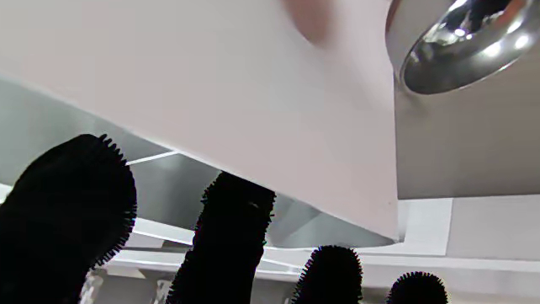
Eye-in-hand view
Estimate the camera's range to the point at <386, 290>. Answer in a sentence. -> From where the picture was taken, the point at <386, 290> is about 42.7 cm away.
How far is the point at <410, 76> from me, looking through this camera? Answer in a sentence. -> The camera is separated from the point at <410, 76> by 8.7 cm.
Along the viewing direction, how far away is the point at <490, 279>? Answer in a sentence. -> The z-distance from the camera to the point at <490, 279> is 37.7 cm.
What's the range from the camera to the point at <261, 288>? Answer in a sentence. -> The point at <261, 288> has a depth from the camera of 50.7 cm.
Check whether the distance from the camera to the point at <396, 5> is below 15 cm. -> Yes.
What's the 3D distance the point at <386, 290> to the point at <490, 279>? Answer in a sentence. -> Between the point at <386, 290> and the point at <490, 279>, the distance is 9.2 cm.
